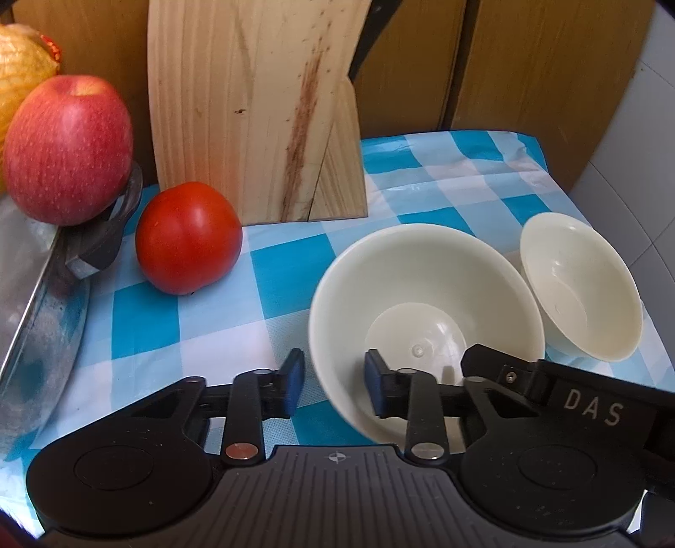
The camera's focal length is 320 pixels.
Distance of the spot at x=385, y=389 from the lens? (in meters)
0.104
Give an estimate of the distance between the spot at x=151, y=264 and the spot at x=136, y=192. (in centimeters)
4.3
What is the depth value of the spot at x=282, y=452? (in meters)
0.060
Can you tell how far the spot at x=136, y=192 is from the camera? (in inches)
5.7
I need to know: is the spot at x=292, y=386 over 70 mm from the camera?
Yes.
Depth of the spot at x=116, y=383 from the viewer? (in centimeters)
15.8
